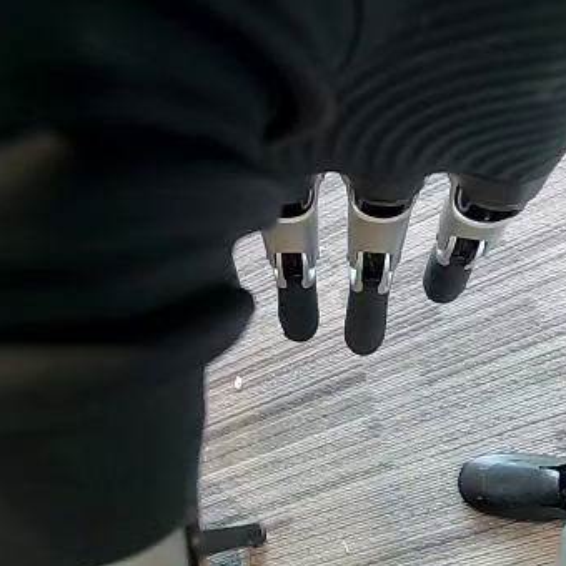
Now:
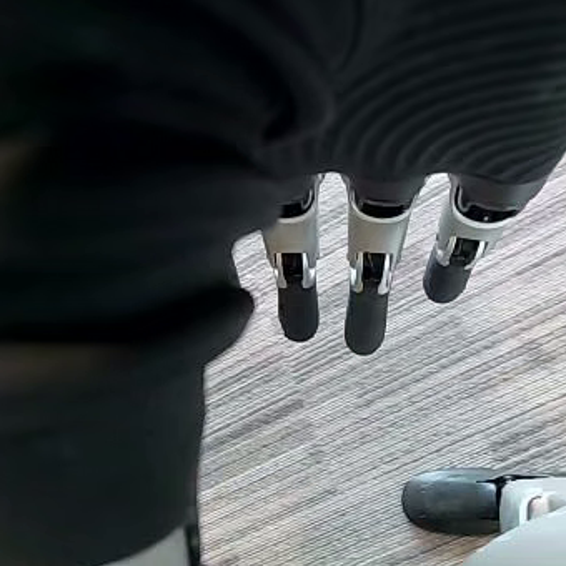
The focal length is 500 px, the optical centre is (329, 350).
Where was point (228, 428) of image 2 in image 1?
[291, 396]
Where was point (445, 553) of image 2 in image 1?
[498, 536]
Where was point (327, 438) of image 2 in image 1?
[386, 413]
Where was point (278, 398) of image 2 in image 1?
[341, 370]
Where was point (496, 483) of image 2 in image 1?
[560, 470]
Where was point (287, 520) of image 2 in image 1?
[341, 489]
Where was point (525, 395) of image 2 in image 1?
out of view
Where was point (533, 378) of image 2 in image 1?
out of view
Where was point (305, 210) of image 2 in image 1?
on the gripper
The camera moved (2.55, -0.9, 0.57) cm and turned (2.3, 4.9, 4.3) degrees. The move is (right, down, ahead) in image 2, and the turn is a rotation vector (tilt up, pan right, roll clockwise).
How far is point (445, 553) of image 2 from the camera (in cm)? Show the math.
Match in image 1: (498, 536)
Lens distortion: small
Without the rotation = (498, 536) rotated by (-2.3, -4.9, -4.3) degrees = (468, 542)
Disparity in x = 468 - 445 = 23 px
Pixels from centre = 468 - 329 = 139 px
Depth = (focal length * move right - pixels from centre * move ahead) / disparity = (500 * 2.55 - 139 * 0.57) / 23 = (1275 - 79.23) / 23 = 1195.77 / 23 = 52.0 cm
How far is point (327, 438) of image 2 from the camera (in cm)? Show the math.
Match in image 1: (386, 413)
Lens distortion: small
Without the rotation = (386, 413) rotated by (-2.3, -4.9, -4.3) degrees = (349, 430)
Disparity in x = 349 - 327 = 22 px
Pixels from centre = 349 - 329 = 20 px
Depth = (focal length * move right - pixels from centre * move ahead) / disparity = (500 * 2.55 - 20 * 0.57) / 22 = (1275 - 11.4) / 22 = 1263.6 / 22 = 57.4 cm
